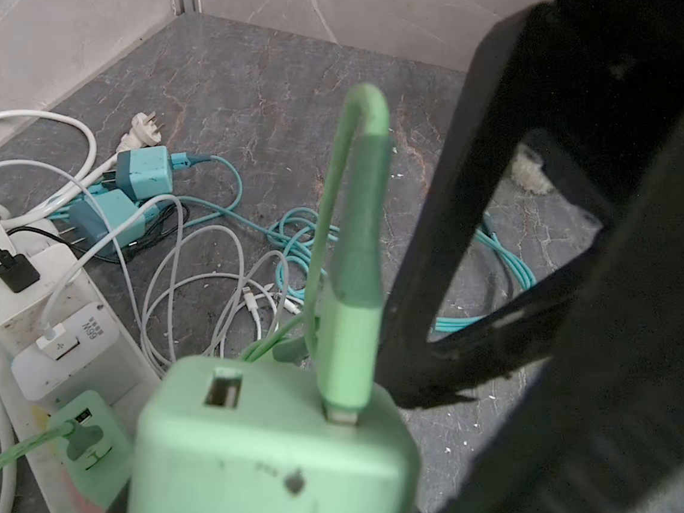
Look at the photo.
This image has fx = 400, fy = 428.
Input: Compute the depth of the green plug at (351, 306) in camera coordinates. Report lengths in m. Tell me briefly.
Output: Approximately 0.058 m.
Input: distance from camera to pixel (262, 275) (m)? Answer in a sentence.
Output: I'd say 0.322 m.
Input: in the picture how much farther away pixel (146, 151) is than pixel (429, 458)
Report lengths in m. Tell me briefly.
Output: About 0.072 m further away.
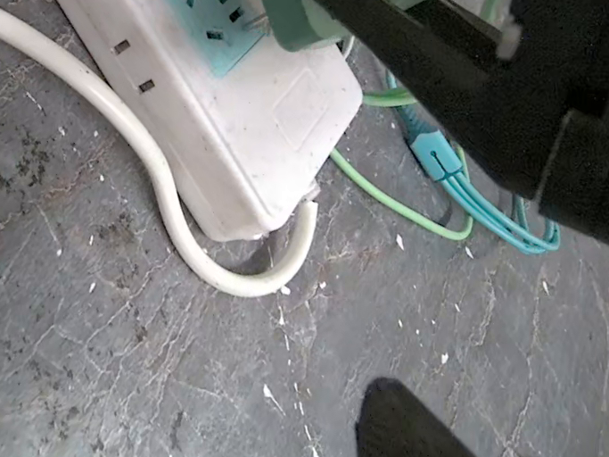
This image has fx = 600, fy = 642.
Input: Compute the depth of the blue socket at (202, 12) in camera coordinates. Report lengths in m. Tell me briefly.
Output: Approximately 0.170 m.
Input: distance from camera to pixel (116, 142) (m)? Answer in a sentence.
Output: I'd say 0.175 m.
